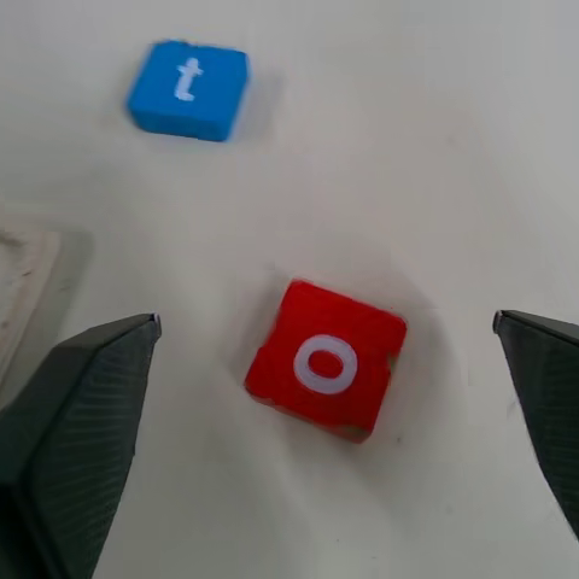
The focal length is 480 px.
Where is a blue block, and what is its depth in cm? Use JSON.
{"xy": [188, 87], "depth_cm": 16.2}
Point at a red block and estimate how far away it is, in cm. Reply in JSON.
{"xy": [322, 364], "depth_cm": 12.4}
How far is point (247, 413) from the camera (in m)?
0.13
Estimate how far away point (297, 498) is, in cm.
12.1
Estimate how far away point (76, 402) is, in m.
0.07
